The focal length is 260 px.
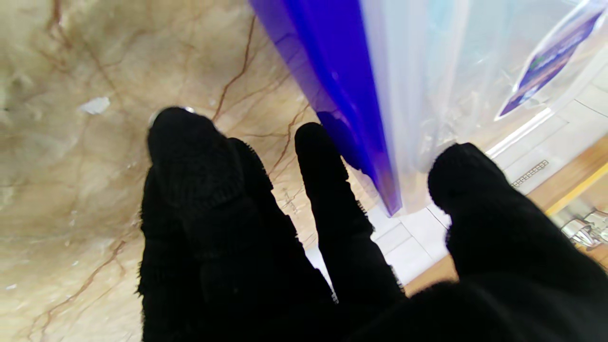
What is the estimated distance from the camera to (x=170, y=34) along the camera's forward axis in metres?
0.089

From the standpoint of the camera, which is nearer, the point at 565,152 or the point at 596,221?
the point at 596,221

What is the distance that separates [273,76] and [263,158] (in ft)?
0.197

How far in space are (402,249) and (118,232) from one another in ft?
1.256

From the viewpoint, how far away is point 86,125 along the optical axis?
9.8 centimetres

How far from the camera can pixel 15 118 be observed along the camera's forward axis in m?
0.084

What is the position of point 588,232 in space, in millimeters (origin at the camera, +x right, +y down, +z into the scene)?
(408, 88, 363)

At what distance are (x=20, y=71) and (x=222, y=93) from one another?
0.210ft

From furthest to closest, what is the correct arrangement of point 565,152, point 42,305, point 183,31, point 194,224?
1. point 565,152
2. point 42,305
3. point 183,31
4. point 194,224

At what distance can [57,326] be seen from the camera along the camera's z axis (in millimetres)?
196

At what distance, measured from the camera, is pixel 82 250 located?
14.7 centimetres

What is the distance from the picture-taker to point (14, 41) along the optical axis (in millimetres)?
71

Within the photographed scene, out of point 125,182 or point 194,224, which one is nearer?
point 194,224

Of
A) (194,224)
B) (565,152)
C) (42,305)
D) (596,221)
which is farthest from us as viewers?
(565,152)

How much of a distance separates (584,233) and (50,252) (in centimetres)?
58.7

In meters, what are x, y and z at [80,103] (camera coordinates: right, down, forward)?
(-0.079, -0.024, 0.091)

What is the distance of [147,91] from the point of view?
0.100 m

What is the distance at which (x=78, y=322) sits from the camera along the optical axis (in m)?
0.208

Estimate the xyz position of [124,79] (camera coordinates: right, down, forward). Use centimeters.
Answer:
(-6.5, -3.3, 9.2)

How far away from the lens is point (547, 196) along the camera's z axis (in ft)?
1.326

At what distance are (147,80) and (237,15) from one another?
42mm

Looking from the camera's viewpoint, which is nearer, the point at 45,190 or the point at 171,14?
the point at 171,14

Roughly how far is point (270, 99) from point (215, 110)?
0.093 feet
